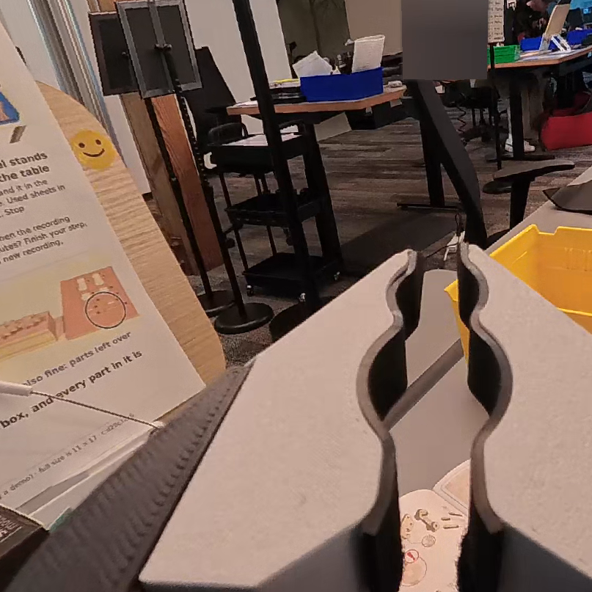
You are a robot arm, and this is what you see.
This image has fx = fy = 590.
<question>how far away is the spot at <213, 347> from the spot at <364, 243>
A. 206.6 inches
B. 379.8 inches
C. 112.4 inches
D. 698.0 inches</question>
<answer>C</answer>
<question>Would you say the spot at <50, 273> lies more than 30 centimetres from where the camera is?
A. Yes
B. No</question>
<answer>A</answer>
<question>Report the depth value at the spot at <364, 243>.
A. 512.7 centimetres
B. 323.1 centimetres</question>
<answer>B</answer>
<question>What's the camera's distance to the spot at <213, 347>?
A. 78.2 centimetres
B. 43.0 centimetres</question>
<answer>B</answer>
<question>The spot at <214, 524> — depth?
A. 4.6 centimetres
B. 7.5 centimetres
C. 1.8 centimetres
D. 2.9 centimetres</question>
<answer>B</answer>
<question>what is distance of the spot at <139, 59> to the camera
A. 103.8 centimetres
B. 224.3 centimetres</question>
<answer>B</answer>
